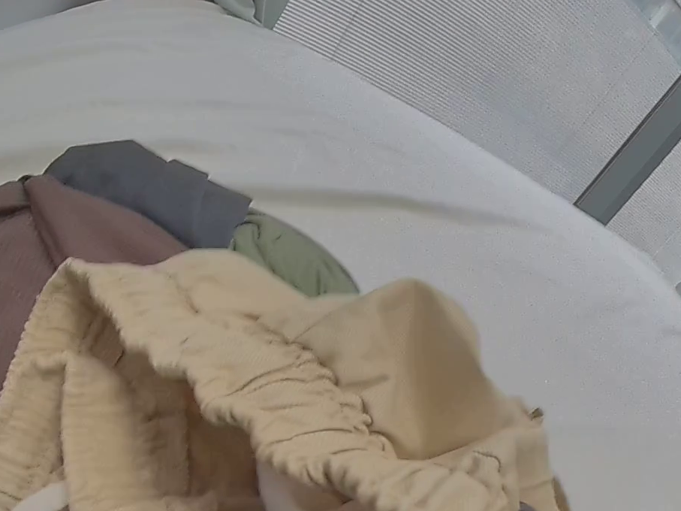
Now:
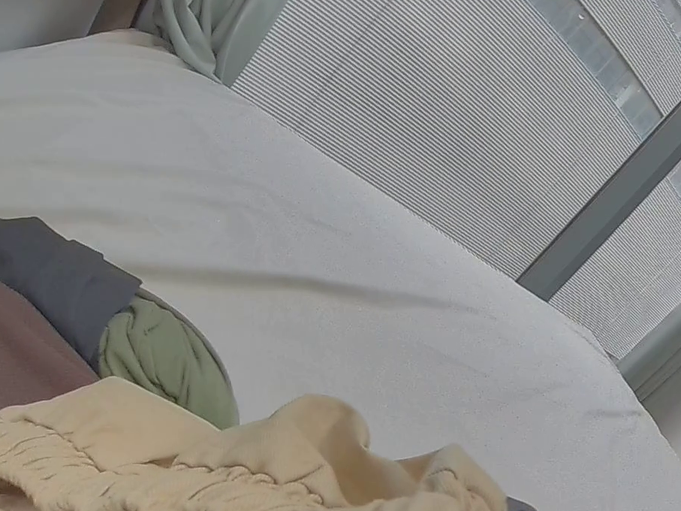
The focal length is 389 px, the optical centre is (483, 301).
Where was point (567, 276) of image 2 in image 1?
[617, 207]
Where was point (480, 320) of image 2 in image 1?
[550, 241]
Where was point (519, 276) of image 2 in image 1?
[575, 201]
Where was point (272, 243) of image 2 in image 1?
[355, 168]
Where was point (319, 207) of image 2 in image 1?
[386, 136]
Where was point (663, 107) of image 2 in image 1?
out of view
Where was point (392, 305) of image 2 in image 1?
[474, 225]
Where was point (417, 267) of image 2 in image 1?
[485, 192]
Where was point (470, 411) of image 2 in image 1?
[563, 322]
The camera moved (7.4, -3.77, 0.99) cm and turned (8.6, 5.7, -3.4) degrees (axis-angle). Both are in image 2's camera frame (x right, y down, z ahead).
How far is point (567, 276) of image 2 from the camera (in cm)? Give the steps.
Same point in image 1: (617, 207)
Lens distortion: too large to triangulate
Depth: about 153.9 cm
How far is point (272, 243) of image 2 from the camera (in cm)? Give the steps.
Same point in image 1: (355, 168)
Lens distortion: too large to triangulate
Depth: about 48.7 cm
